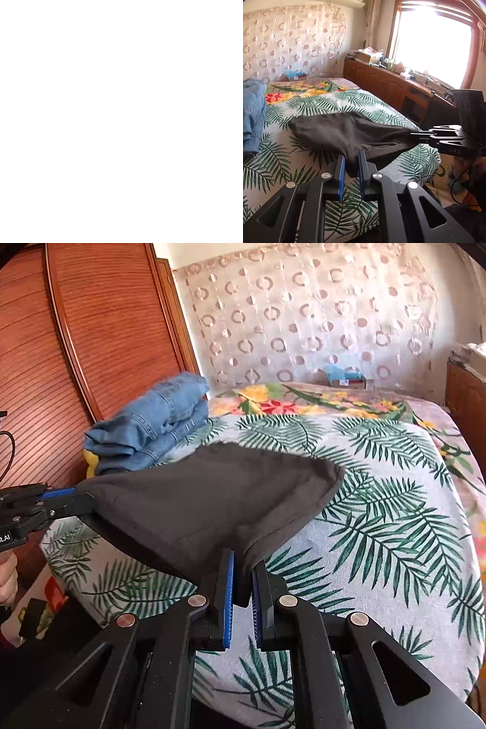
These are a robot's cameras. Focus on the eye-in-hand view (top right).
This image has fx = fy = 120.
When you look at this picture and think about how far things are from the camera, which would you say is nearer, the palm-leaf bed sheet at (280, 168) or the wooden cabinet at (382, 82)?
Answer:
the palm-leaf bed sheet
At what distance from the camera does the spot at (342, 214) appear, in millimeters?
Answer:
144 millimeters
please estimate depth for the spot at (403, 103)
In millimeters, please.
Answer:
1450 millimeters
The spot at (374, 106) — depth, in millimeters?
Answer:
480 millimeters
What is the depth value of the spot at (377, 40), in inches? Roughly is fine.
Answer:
70 inches
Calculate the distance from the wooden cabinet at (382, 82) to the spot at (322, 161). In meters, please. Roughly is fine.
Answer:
1.53 meters
